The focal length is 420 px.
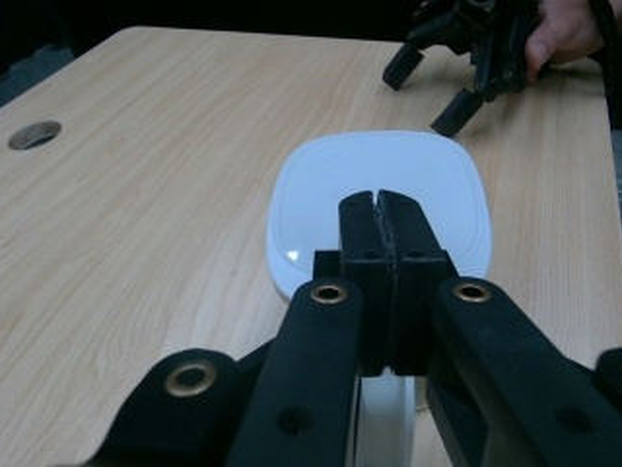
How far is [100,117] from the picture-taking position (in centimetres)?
45.4

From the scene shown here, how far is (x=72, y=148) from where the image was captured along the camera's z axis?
41.8 cm

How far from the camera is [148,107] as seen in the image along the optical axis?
0.455 meters

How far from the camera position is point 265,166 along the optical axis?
361 millimetres

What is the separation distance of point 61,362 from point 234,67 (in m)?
0.364

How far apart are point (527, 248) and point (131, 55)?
525 millimetres

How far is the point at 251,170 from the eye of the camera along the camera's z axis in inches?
14.15

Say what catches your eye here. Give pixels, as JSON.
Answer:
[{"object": "white strip", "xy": [385, 417]}, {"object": "rounded-square lid", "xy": [323, 195]}]

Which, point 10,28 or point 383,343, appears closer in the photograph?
point 383,343

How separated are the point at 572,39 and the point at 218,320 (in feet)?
1.196

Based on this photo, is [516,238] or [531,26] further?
[531,26]

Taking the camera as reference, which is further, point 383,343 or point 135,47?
point 135,47

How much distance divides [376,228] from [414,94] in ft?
1.152

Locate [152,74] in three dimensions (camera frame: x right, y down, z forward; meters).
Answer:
(-0.184, -0.186, 0.509)

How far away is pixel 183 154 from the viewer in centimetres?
38.8

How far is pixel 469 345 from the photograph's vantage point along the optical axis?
2.46 inches

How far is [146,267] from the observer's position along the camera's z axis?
0.991 feet

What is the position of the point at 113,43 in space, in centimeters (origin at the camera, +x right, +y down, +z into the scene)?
(-26.5, -25.5, 58.9)
